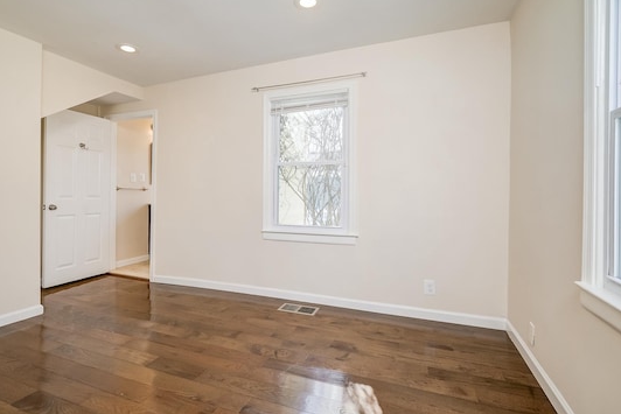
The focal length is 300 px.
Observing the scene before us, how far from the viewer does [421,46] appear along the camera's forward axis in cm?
271

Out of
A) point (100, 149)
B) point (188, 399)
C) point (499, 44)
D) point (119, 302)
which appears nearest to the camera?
point (188, 399)

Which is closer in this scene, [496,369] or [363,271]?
[496,369]

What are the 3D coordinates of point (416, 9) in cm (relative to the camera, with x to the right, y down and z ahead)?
(80, -152, 232)

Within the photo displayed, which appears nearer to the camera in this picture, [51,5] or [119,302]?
[51,5]

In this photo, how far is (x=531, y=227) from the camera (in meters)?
2.05

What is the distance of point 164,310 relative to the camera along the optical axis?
2.90m

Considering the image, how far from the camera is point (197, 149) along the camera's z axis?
11.7 ft

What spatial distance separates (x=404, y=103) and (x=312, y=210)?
1.36 m

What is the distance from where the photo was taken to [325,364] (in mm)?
2042

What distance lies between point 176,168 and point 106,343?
2.10m

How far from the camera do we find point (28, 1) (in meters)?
2.06

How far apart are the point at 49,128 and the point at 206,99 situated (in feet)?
6.12

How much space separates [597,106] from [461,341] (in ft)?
5.90

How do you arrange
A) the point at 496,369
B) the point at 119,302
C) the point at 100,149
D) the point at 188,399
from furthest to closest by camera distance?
the point at 100,149 → the point at 119,302 → the point at 496,369 → the point at 188,399

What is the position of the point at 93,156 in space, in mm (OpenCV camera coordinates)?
(-2929, -683, 3932)

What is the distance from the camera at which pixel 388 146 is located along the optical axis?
9.33 feet

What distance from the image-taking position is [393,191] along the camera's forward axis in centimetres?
284

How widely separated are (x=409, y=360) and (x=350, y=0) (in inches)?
101

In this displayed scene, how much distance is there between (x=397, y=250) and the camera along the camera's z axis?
2.85m

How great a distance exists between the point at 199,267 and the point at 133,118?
2222 millimetres

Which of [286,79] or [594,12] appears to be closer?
[594,12]

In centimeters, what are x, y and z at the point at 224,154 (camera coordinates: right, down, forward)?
(-100, -62, 345)
